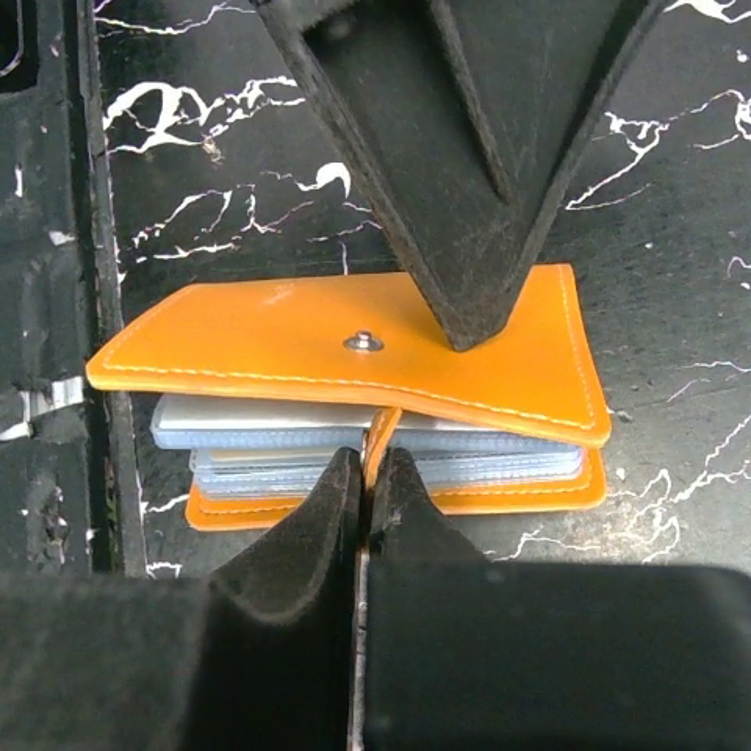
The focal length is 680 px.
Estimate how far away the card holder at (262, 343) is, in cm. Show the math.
Actual size ~ 9.4 cm
Edges: (160, 408), (598, 385)
Apparent size = sqrt((598 - 160)**2 + (408 - 385)**2) = 439 px
Distance = focal length * actual size / apparent size = 680 * 9.4 / 439 = 14.6 cm
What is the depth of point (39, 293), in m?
0.223
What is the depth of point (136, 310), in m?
0.214
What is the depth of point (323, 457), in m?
0.154
